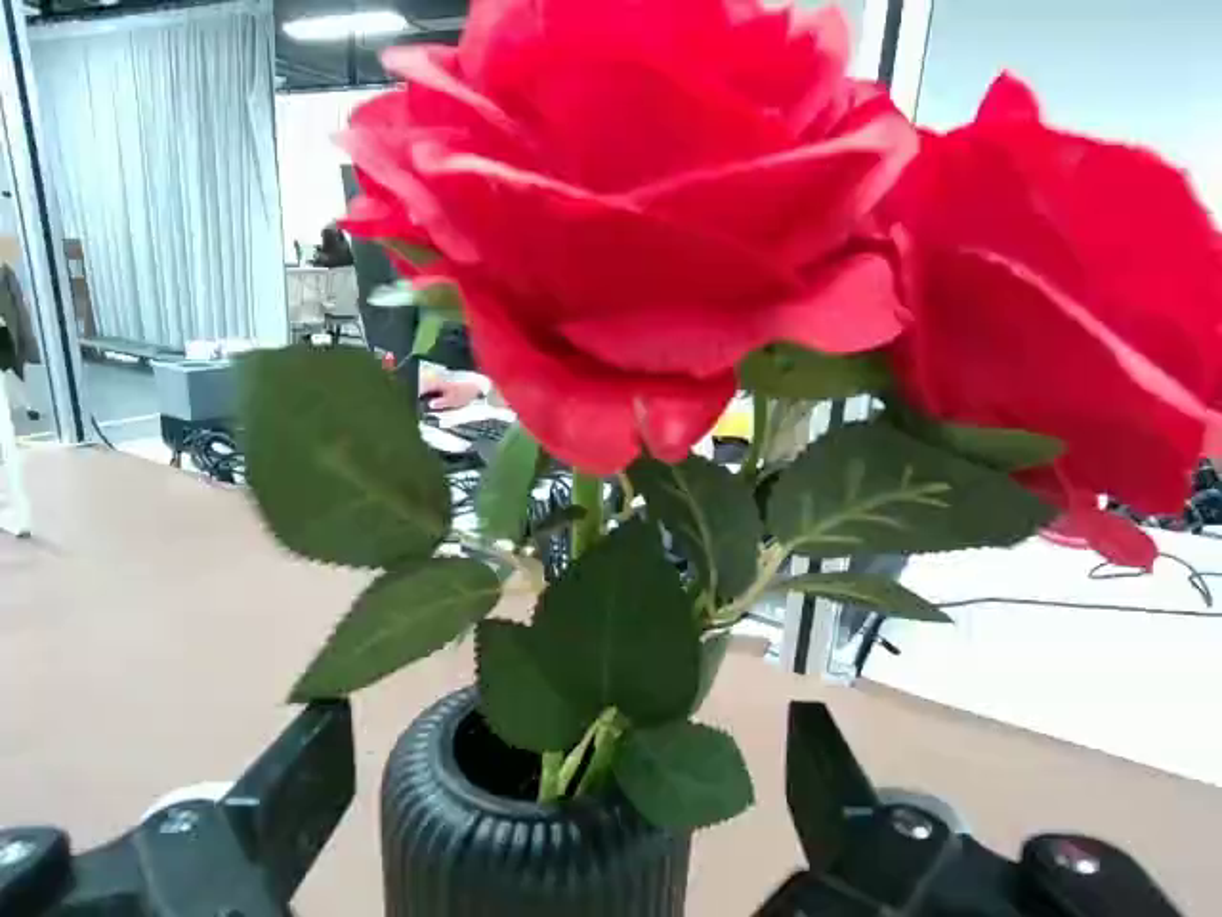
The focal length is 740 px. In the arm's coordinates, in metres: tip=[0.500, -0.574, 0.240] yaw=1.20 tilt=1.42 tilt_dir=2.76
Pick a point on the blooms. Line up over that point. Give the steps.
Blooms: pixel (650, 251)
Where the gripper would land: (566, 890)
Error right in the image ≈ 0.008 m
Error up in the image ≈ -0.021 m (measured parallel to the ground, though from here the point appears above the landing spot)
Image right, in the arm's axes = (cos(yaw), sin(yaw)) = (cos(1.20), sin(1.20)) = (0.362, 0.932)
Image up, in the arm's axes = (-sin(yaw), cos(yaw)) = (-0.932, 0.362)
Move = error right × image right + error up × image up = 0.008 × (0.362, 0.932) + (-0.021) × (-0.932, 0.362) = (0.022, 0.000) m
Goal = tip + move = (0.500, -0.574) + (0.022, 0.000) = (0.522, -0.574) m
Distance to move = √(0.022² + 0.000²) = 0.022 m
Already lined up (within 0.02 m)? 0.022 ≥ 0.02, so no
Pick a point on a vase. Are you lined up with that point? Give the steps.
Vase: pixel (518, 849)
Where the gripper would land: (566, 890)
Error right in the image ≈ -0.012 m
Error up in the image ≈ 0.009 m
Image right, in the arm's axes = (cos(yaw), sin(yaw)) = (cos(1.20), sin(1.20)) = (0.362, 0.932)
Image up, in the arm's axes = (-sin(yaw), cos(yaw)) = (-0.932, 0.362)
Move = error right × image right + error up × image up = -0.012 × (0.362, 0.932) + 0.009 × (-0.932, 0.362) = (-0.013, -0.008) m
Goal = tip + move = (0.500, -0.574) + (-0.013, -0.008) = (0.487, -0.582) m
Distance to move = √((-0.013)² + (-0.008)²) = 0.015 m
Lined up (within 0.02 m)? 0.015 < 0.02, so yes
